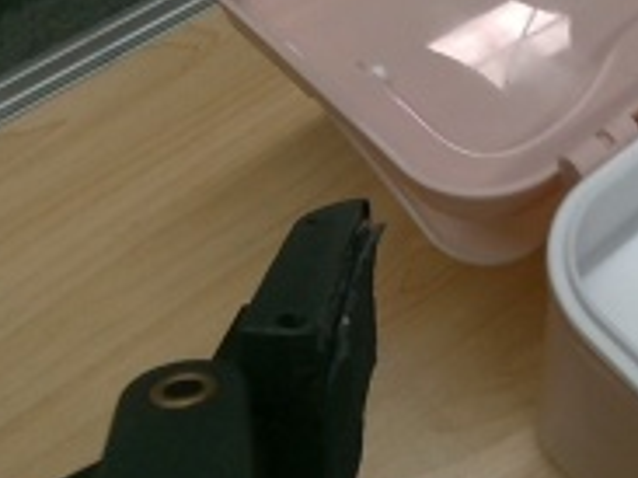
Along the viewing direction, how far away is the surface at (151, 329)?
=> about 31.1 centimeters
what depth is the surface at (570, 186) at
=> about 18.6 centimeters
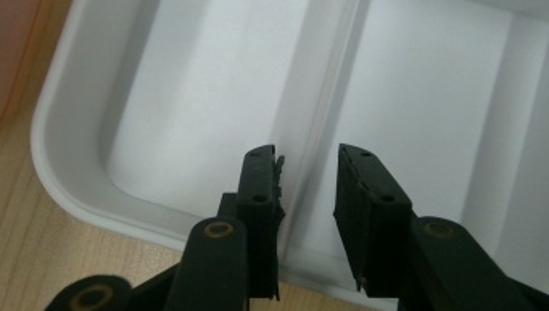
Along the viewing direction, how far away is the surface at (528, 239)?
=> about 10.6 centimeters
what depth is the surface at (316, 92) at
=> about 12.5 centimeters
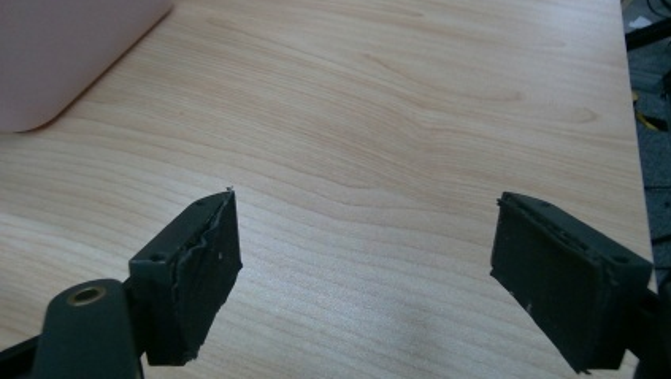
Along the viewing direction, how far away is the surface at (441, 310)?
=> about 14.0 centimeters
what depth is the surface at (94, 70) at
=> about 20.3 centimeters
